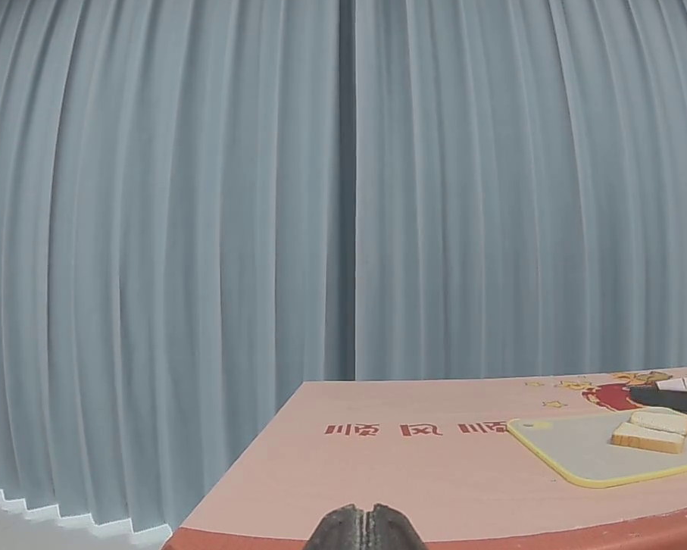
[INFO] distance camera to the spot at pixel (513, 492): 11.0 inches
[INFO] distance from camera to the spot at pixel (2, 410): 46.1 inches
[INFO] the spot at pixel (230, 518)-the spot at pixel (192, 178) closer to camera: the spot at pixel (230, 518)
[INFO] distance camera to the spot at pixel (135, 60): 45.2 inches
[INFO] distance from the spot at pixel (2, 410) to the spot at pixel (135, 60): 54.2 inches
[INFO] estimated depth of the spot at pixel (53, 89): 47.0 inches
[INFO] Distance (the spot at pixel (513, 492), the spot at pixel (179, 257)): 42.8 inches
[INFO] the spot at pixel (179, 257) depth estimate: 44.6 inches
